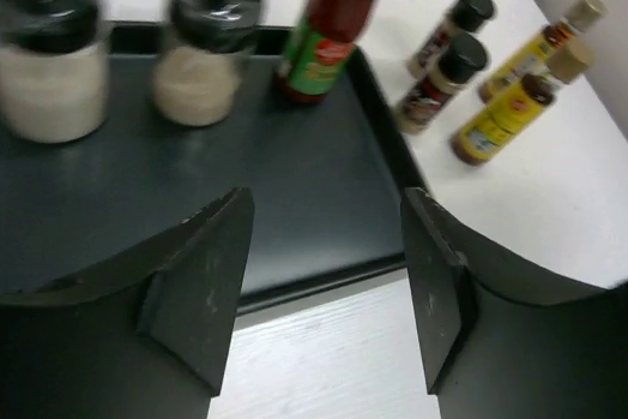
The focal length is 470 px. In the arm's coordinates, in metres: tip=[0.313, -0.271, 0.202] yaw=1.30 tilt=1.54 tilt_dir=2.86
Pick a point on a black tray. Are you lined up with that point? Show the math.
Black tray: pixel (326, 168)
Going straight down, the gripper lands at: (203, 344)
Offset right in the image ≈ 0.077 m
Offset up in the image ≈ 0.149 m
Image right, in the arm's axes = (cos(yaw), sin(yaw)) = (cos(1.30), sin(1.30)) = (0.267, 0.964)
Image up, in the arm's axes = (-sin(yaw), cos(yaw)) = (-0.964, 0.267)
Move = offset right * image right + offset up * image up = 0.077 * (0.267, 0.964) + 0.149 * (-0.964, 0.267) = (-0.123, 0.114) m
New position = tip + move = (0.313, -0.271) + (-0.123, 0.114) = (0.190, -0.157) m
Distance to move = sqrt((-0.123)^2 + 0.114^2) = 0.168 m
Lined up (within 0.02 m)? 0.168 >= 0.02, so no
